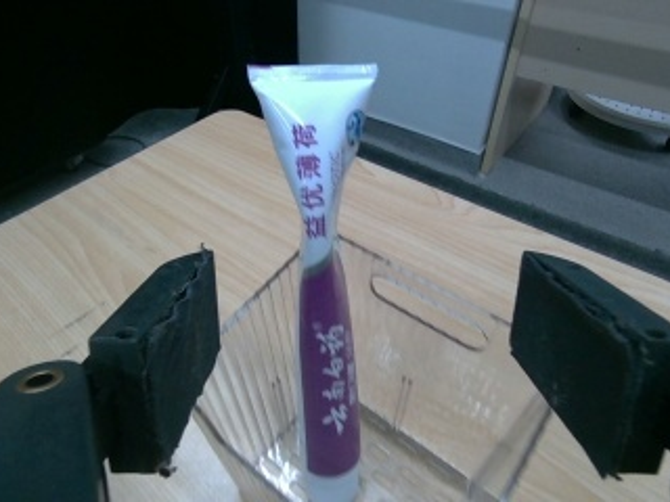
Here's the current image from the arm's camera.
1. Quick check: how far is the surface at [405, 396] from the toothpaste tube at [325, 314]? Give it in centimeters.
8.8
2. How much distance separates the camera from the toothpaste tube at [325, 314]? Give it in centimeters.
17.0
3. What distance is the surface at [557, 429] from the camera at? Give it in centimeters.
25.5
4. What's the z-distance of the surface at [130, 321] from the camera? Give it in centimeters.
6.9
